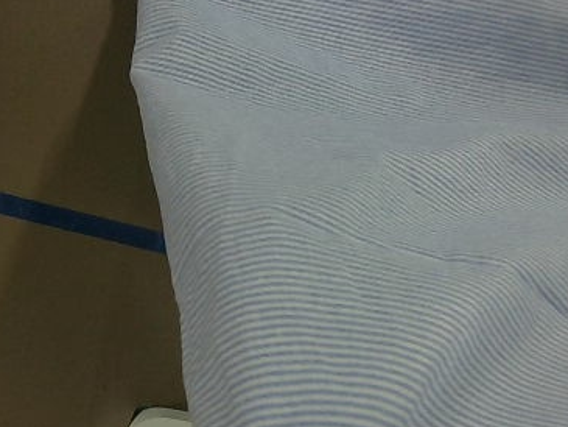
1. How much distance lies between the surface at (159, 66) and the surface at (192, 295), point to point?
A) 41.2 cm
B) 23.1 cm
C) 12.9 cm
C)
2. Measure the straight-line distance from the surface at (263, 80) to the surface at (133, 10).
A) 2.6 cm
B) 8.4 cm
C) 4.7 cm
B)
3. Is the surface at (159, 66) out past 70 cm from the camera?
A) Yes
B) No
B)
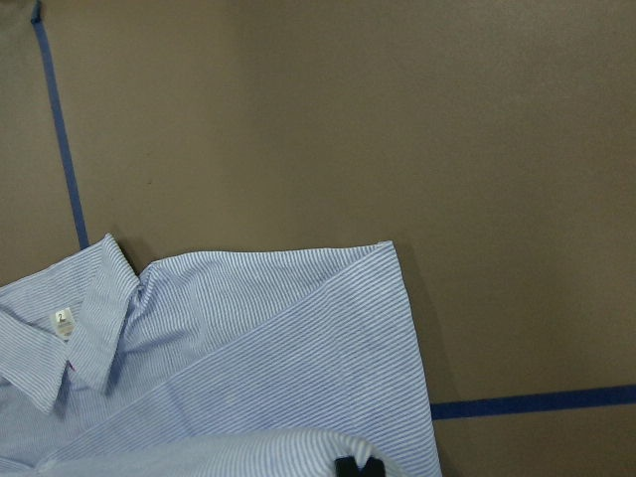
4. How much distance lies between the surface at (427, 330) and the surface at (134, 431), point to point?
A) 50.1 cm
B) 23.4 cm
B)
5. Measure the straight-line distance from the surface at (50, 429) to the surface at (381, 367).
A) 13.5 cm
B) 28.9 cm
B)
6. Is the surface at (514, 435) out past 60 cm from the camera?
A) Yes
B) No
B)
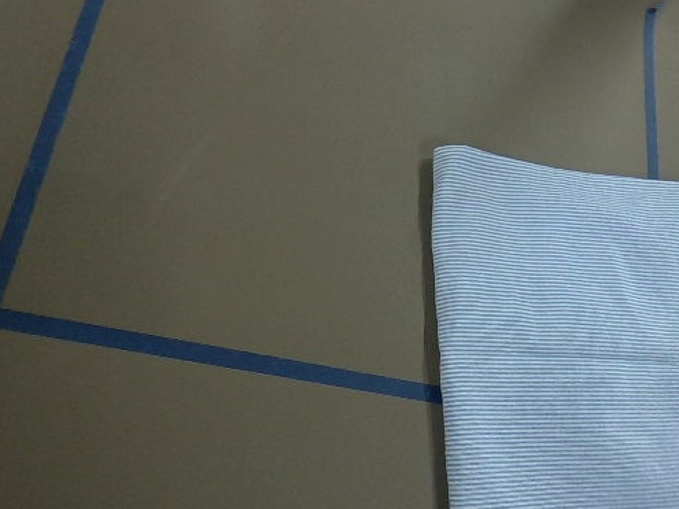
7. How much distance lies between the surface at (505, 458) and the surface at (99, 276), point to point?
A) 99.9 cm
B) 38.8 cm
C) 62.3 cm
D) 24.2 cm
D)
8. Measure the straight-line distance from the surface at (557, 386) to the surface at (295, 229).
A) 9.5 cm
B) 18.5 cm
B)
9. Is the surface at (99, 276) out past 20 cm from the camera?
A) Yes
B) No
A)
